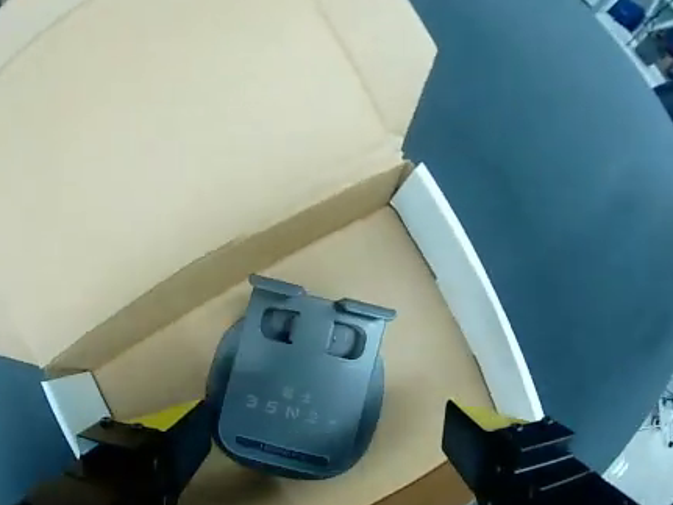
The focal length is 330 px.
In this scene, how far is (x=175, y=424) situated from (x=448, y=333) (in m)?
0.137

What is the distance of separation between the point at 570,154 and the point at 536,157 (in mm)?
43

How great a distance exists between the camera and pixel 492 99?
0.649ft

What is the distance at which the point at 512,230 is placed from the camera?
0.582 feet

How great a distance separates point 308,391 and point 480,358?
0.092 m

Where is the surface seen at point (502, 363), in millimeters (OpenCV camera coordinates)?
(82, 52, 139)

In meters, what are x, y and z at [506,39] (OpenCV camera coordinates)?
(0.150, -0.194, 0.218)

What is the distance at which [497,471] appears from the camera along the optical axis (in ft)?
0.210

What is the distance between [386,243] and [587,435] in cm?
20.3

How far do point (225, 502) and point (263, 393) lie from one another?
80mm

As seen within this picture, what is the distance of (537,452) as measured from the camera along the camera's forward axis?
60 millimetres

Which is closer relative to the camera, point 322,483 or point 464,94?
point 322,483

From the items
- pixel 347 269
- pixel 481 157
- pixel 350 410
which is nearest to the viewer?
pixel 350 410

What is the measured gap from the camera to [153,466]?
59mm

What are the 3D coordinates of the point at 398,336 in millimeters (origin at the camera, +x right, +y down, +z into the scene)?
(32, 42, 160)

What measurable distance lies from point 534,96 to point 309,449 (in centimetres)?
28.4

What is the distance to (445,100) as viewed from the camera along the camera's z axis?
0.192m

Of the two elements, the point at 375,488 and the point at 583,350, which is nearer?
the point at 375,488

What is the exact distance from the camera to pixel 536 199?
0.184m

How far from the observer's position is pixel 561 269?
17.7 cm

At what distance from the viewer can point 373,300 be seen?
16.2cm

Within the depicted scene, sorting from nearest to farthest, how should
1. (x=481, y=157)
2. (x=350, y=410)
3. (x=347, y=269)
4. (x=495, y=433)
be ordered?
1. (x=495, y=433)
2. (x=350, y=410)
3. (x=347, y=269)
4. (x=481, y=157)
